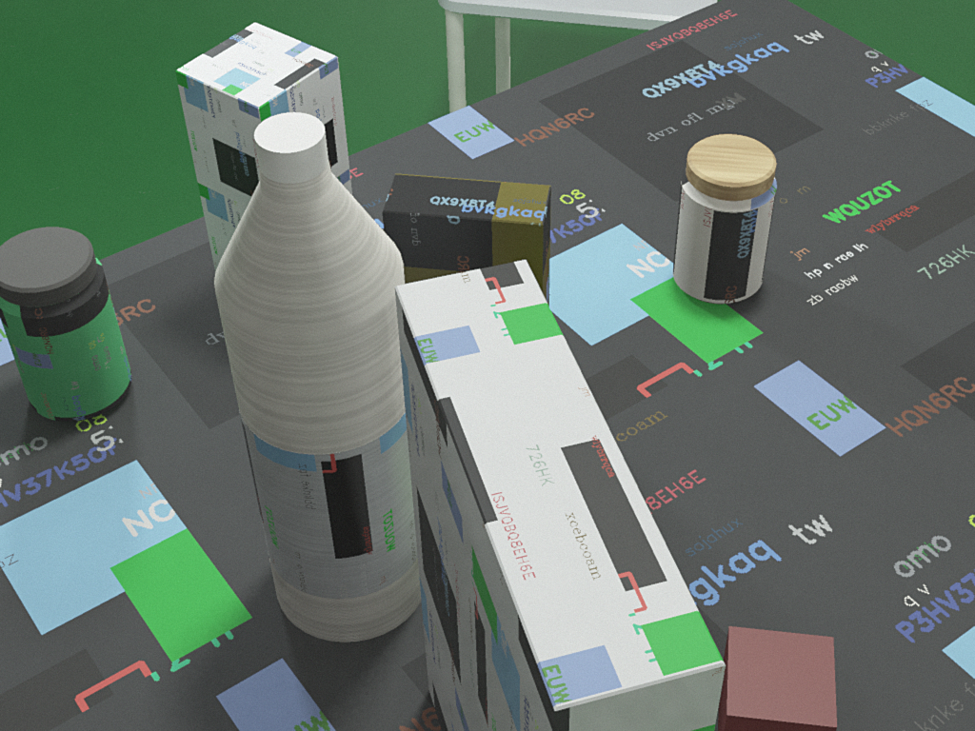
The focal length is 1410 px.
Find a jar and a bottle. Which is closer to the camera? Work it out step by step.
Jar: pixel (725, 218), depth ≈ 92.6 cm
Bottle: pixel (321, 389), depth ≈ 64.9 cm
Comparison: 64.9 < 92.6
Answer: bottle
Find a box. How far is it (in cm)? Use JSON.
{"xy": [535, 529], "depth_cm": 47.1}
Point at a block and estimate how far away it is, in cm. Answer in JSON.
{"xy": [777, 681], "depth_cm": 70.1}
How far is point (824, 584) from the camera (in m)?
0.81
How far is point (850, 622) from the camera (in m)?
0.79
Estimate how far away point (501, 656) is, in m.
0.50
